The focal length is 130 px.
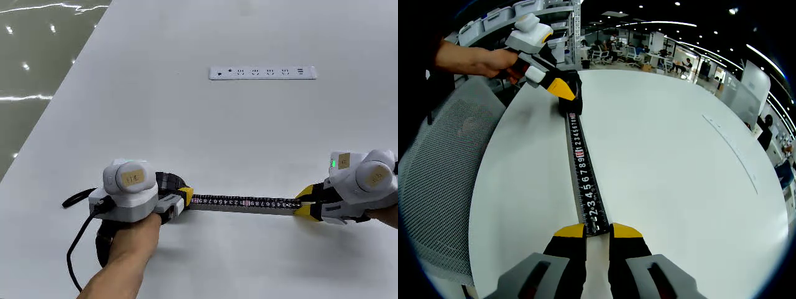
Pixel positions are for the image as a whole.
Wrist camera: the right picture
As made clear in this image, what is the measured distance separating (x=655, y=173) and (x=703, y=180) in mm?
91

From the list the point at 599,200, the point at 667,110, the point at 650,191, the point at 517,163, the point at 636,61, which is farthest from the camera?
the point at 636,61

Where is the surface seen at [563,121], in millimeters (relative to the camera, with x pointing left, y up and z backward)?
(70, 72, -242)

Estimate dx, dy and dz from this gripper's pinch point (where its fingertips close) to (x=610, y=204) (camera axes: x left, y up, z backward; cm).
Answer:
(-1.0, 1.0, -1.9)

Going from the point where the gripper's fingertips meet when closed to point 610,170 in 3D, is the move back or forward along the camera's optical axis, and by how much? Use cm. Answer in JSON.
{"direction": "forward", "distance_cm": 4.7}

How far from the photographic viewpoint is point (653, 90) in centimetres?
36.2

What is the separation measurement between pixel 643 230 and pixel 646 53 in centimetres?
536.9

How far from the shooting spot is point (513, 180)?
6.18 inches

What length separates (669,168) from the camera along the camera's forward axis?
0.176 meters

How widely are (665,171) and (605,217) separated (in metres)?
0.112

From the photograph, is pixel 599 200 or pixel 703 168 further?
pixel 703 168

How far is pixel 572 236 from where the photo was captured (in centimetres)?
8.0

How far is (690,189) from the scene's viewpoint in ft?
0.505

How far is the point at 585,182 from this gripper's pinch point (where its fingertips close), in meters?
0.045

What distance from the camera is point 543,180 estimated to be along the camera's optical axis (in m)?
0.161

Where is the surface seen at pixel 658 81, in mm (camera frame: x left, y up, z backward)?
(-245, 317, -438)

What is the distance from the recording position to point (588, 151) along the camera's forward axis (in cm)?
19.3

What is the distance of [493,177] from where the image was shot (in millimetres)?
158

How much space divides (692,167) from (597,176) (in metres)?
0.157

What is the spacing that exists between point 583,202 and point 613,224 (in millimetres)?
42

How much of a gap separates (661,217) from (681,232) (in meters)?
0.036

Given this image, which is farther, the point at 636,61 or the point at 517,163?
the point at 636,61

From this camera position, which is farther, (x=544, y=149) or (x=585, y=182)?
(x=544, y=149)

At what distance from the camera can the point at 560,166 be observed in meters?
0.175

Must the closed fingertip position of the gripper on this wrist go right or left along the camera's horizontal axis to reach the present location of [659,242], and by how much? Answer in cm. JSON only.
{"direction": "right", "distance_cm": 6.3}

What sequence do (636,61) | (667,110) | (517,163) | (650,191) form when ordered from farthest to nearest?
(636,61) → (667,110) → (517,163) → (650,191)

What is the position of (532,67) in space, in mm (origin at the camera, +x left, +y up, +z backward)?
(111, 152, -160)
